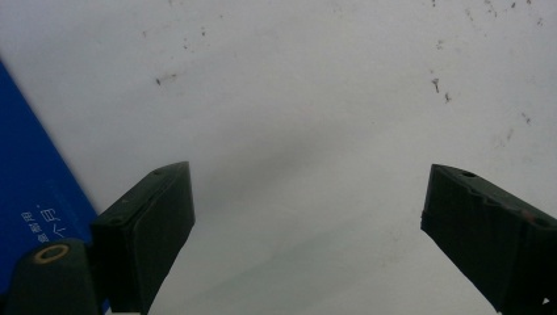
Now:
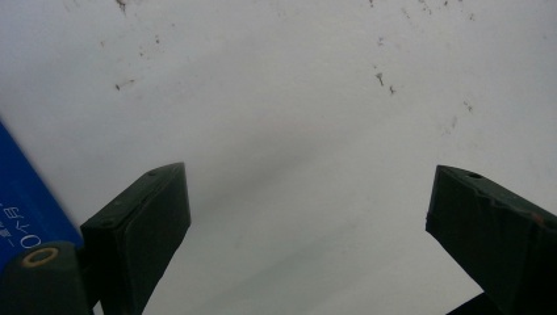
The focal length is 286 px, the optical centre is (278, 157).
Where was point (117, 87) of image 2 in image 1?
[158, 81]
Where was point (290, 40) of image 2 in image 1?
[345, 38]
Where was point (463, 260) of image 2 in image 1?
on the gripper
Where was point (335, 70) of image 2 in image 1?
[390, 73]
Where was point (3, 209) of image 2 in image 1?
[40, 211]
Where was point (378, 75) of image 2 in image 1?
[435, 80]
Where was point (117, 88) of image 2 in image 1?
[158, 83]
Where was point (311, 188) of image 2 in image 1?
[356, 198]
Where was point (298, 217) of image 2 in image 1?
[340, 227]
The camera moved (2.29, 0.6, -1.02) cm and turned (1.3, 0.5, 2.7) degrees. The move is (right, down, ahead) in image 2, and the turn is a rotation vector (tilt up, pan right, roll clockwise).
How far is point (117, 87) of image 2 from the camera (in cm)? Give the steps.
Match in image 1: (158, 81)
Lens distortion: small
Corrected for the turn = (158, 81) rotated by (-1.3, -0.5, -2.7) degrees = (152, 93)
Disparity in x = 152 - 117 = 35 px
Pixels from centre = 152 - 278 = -126 px
Depth = (focal length * move right - pixels from centre * move ahead) / disparity = (286 * 2.29 - (-126) * (-1.02)) / 35 = (654.94 - 128.52) / 35 = 526.42 / 35 = 15.0 cm
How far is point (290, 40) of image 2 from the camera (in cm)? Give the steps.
Match in image 1: (345, 38)
Lens distortion: small
Corrected for the turn = (345, 38) rotated by (-1.3, -0.5, -2.7) degrees = (336, 43)
Disparity in x = 336 - 290 = 46 px
Pixels from centre = 336 - 278 = 58 px
Depth = (focal length * move right - pixels from centre * move ahead) / disparity = (286 * 2.29 - 58 * (-1.02)) / 46 = (654.94 - (-59.16)) / 46 = 714.1 / 46 = 15.5 cm
